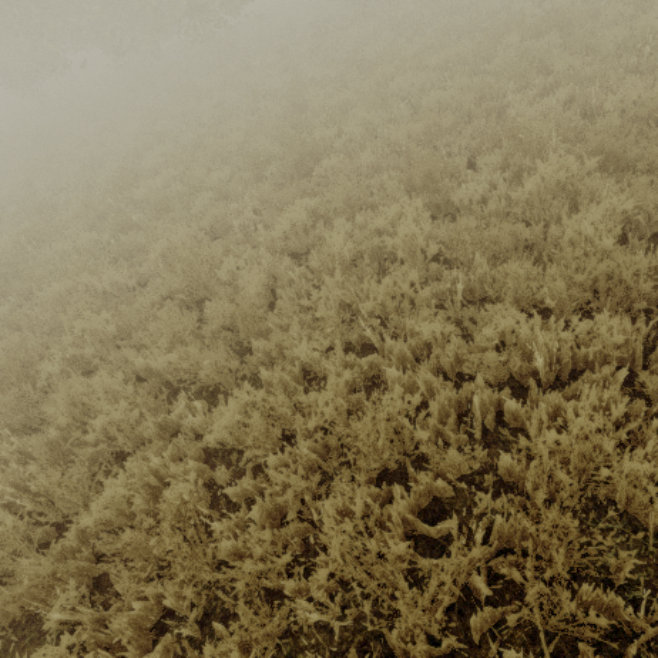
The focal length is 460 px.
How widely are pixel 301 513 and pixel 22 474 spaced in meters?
2.92

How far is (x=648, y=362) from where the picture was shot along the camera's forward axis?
3524mm

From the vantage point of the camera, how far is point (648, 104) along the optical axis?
18.4 feet

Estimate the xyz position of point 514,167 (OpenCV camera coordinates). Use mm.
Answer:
(2498, -2128, 6073)

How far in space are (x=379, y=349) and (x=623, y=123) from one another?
485 cm

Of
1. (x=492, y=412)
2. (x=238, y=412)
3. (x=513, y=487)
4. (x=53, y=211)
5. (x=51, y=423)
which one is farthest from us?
(x=53, y=211)

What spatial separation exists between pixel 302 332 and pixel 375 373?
97 cm

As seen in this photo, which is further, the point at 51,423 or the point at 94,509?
the point at 51,423

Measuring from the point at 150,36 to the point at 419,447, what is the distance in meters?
23.6

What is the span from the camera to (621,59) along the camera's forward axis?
24.0 feet

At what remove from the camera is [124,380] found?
5.46 meters

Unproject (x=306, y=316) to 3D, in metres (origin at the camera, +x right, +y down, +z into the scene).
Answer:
(-0.21, -0.10, 4.79)

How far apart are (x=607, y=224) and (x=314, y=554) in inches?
155

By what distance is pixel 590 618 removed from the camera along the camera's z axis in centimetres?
211

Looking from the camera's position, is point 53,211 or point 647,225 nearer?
point 647,225

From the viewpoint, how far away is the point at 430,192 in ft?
20.6

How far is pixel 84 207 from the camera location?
10.7m

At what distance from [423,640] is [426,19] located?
1635cm

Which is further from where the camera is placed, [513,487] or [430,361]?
[430,361]

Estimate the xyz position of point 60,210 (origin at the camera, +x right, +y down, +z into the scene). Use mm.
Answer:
(-5725, -2497, 10639)

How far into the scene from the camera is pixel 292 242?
6630mm

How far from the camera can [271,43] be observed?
18.0 metres

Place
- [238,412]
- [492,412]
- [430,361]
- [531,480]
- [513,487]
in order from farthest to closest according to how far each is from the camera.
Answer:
[238,412]
[430,361]
[492,412]
[513,487]
[531,480]
